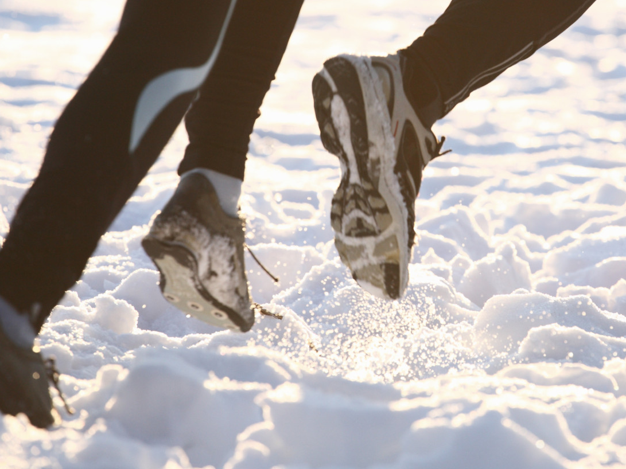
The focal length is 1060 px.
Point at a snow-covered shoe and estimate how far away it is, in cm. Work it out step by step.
Pixel: (372, 165)
Opposite edges: (361, 57), (388, 298)
Span in the image = √((388 - 361)² + (298 - 57)²) = 243 px
True span ≈ 27.0 cm
Depth = focal length × true span / span in the image = 1060 × 27.0 / 243 = 117.8 cm
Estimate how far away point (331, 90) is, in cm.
116.6
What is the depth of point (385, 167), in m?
1.172
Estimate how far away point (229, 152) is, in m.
1.197
